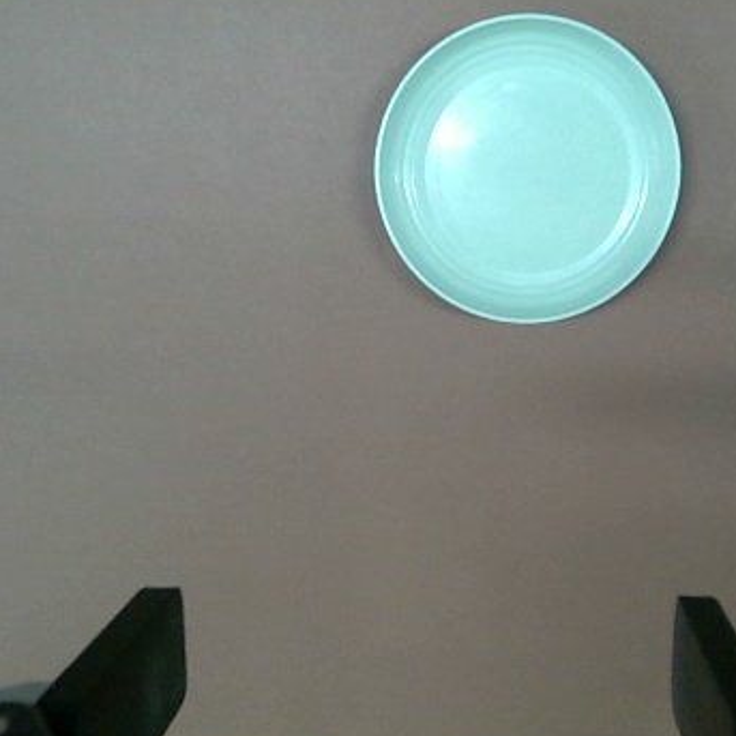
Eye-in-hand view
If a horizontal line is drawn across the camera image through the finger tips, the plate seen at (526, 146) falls above it.
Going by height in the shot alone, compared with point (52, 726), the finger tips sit higher.
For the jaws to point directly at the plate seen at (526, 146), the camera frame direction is up.
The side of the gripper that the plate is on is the right.
